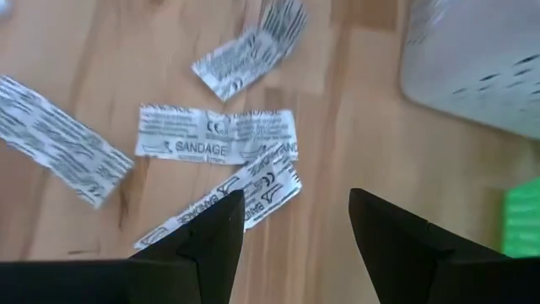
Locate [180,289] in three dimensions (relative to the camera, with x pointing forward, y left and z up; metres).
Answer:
(0.049, 0.017, -0.025)

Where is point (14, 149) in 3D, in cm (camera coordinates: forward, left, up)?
(13.7, 13.2, 0.1)

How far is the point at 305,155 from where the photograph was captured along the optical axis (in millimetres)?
150

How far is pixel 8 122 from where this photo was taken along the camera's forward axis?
13.8 cm

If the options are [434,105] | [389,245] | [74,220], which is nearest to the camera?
[389,245]

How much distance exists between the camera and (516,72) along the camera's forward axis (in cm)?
10.7

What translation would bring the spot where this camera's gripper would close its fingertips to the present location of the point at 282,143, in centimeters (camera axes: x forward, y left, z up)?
(3.9, 0.7, 2.3)

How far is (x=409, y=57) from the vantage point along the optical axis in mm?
154

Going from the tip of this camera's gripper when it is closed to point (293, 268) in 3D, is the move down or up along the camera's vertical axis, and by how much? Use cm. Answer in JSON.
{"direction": "down", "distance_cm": 4.0}

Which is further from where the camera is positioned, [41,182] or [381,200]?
[41,182]

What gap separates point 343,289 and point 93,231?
0.419 feet

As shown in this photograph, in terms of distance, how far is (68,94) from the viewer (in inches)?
5.74

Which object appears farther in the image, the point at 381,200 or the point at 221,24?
the point at 221,24

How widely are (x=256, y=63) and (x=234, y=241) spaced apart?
106 millimetres

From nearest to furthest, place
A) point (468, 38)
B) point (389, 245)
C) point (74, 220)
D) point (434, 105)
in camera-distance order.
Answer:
point (389, 245)
point (468, 38)
point (74, 220)
point (434, 105)

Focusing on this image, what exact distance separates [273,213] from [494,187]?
0.13 meters

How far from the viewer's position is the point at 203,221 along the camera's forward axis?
75mm

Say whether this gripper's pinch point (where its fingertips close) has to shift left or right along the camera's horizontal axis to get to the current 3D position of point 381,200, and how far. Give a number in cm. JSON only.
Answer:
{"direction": "right", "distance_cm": 2.6}

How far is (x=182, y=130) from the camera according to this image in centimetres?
14.6

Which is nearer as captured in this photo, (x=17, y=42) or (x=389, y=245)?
(x=389, y=245)

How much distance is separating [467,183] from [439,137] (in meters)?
0.03

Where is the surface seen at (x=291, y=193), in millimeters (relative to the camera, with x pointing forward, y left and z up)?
(145, -9, -22)

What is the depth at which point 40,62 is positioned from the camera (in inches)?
5.83

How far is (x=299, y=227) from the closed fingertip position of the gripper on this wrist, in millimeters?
39

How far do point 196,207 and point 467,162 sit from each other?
6.12 inches

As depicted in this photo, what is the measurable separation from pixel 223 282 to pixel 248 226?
63mm

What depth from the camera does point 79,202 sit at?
0.442 ft
